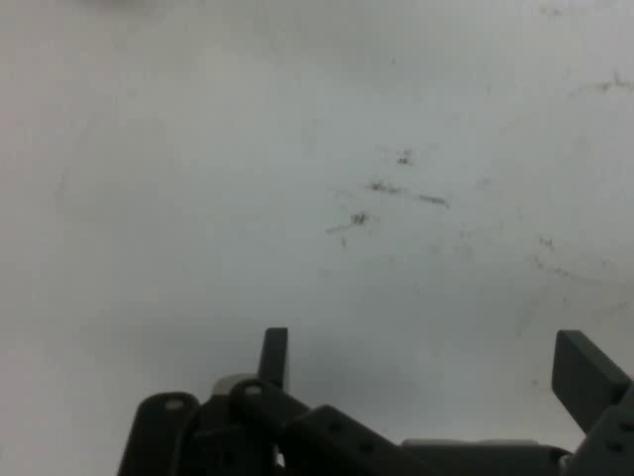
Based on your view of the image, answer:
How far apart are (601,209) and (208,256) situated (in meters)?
0.240

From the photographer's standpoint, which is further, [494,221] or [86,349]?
[86,349]

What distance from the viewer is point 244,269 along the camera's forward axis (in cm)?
39.1

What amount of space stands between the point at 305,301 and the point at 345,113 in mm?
122

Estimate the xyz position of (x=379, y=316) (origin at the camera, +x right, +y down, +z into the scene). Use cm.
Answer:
(4.0, 5.1, 38.2)

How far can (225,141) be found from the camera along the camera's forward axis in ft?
1.232

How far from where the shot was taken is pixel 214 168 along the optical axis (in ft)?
1.248

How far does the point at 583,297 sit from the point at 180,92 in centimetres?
27.3

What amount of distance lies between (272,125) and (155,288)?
0.137 m

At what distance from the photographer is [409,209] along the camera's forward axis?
363 millimetres

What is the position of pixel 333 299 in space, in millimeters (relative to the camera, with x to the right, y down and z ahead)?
(10, 40, 385)

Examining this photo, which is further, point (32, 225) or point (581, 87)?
point (32, 225)

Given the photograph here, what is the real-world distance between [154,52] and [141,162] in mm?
69

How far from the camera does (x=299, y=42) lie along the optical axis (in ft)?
1.163

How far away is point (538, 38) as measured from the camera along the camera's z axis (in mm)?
330

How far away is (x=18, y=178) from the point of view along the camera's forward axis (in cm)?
40.5

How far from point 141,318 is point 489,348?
0.231 m

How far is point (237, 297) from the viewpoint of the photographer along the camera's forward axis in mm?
396

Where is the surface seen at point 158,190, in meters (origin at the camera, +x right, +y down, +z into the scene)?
(-0.103, -0.030, 0.390)

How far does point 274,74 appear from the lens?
36.1 cm

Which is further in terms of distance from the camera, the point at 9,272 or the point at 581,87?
the point at 9,272
